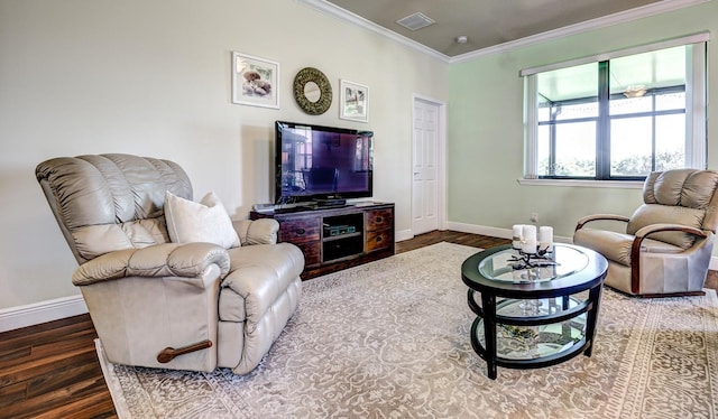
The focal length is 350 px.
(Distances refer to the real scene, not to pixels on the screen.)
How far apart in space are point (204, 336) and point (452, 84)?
202 inches

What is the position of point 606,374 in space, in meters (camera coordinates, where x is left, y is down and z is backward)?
(-1.17, 0.78, -1.65)

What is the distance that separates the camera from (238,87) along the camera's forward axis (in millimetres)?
3141

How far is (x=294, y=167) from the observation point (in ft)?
10.6

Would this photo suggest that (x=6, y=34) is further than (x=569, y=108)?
No

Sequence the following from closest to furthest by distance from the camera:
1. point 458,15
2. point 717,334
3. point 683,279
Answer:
1. point 717,334
2. point 683,279
3. point 458,15

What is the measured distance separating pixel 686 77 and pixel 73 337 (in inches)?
225

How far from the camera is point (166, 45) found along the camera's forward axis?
8.94 feet

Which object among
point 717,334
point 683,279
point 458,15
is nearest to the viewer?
point 717,334

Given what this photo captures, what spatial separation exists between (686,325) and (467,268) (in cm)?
153

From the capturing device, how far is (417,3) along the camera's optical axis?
3670 millimetres

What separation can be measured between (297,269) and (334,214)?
1.23 meters

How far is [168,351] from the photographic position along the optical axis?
5.27 ft

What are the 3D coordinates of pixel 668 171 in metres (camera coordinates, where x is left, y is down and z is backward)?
(-2.73, -0.33, -3.10)

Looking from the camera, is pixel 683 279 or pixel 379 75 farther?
pixel 379 75

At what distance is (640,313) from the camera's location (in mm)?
2352

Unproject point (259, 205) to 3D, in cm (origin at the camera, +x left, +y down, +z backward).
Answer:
(95, -4, -336)

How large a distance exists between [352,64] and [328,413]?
3.68m

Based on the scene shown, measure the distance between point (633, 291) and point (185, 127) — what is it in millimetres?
3684

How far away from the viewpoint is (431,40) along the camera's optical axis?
4.70 meters

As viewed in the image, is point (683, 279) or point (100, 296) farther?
point (683, 279)

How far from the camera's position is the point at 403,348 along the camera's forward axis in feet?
6.30

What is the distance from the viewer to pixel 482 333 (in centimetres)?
205
